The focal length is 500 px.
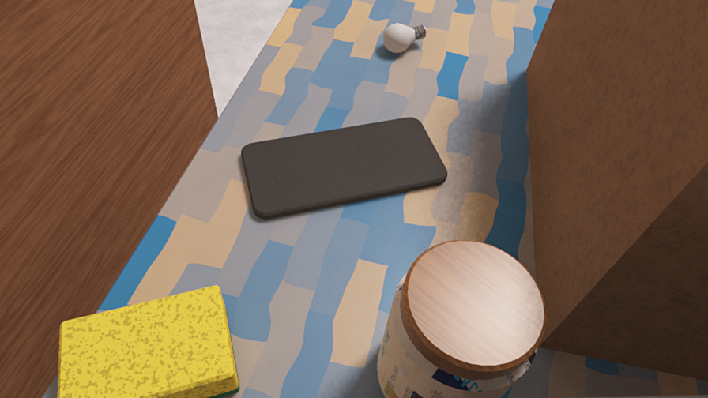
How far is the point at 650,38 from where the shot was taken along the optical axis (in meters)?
0.252

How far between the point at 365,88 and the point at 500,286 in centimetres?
28.9

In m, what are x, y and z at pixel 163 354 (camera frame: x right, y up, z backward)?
(-0.107, -0.087, -0.281)

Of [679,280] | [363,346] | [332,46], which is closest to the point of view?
[679,280]

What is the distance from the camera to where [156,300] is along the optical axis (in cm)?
30.1

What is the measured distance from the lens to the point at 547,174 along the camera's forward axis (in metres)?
0.379

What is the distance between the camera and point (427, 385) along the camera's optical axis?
23.9 cm

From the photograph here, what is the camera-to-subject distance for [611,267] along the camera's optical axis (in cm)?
24.9

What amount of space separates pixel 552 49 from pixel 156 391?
394 mm

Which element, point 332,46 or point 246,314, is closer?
point 246,314

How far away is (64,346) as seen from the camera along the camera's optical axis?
0.920ft

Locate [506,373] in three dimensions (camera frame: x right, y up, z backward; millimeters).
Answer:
(68, -78, -224)

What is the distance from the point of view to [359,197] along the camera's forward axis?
391 mm

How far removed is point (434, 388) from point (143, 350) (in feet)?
0.534

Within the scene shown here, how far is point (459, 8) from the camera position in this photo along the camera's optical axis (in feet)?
1.899

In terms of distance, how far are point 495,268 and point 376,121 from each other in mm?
239

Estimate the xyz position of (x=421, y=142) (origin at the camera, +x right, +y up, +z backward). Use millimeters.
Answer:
(58, 48, -429)

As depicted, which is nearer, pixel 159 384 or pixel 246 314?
pixel 159 384

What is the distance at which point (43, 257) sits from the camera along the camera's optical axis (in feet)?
2.149

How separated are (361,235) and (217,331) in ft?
0.426

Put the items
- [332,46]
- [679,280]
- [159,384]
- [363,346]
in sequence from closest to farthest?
[679,280] < [159,384] < [363,346] < [332,46]

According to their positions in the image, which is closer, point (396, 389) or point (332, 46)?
point (396, 389)

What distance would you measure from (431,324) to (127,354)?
0.567ft
